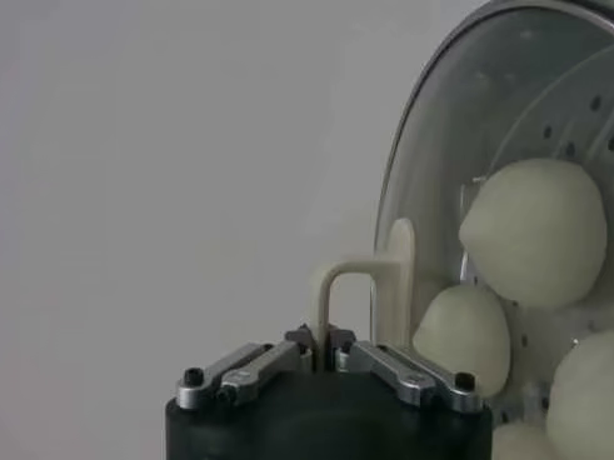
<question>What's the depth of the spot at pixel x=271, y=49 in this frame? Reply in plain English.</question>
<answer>I'd estimate 482 mm.</answer>
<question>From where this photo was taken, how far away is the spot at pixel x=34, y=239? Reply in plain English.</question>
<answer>About 475 mm from the camera.</answer>
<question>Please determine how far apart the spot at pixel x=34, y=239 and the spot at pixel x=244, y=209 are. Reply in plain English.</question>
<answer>Approximately 249 mm.</answer>
